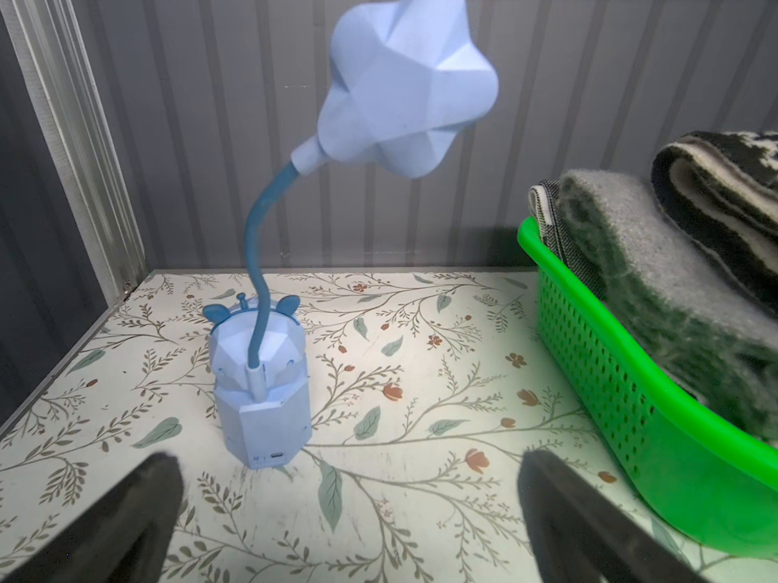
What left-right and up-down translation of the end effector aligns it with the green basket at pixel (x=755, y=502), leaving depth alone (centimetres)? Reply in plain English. Centering the claw on the green basket means moving it 18 cm to the right and 7 cm down.
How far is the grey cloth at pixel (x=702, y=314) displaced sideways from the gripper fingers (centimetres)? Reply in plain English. The left/right gap between the gripper fingers and the grey cloth at pixel (x=702, y=314) measures 18 cm to the right.
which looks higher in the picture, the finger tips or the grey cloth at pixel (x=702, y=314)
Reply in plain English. The grey cloth at pixel (x=702, y=314) is higher in the picture.
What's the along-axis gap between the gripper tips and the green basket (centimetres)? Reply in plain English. Measured along the approach axis, the fingertips are short of the green basket by 3 cm.
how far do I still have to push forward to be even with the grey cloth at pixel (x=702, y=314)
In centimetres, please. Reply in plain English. Only counting the approach direction, the grey cloth at pixel (x=702, y=314) is forward of the fingertip plane by 9 cm.
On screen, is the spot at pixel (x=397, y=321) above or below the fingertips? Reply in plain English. The spot at pixel (x=397, y=321) appears above the fingertips in the camera image.
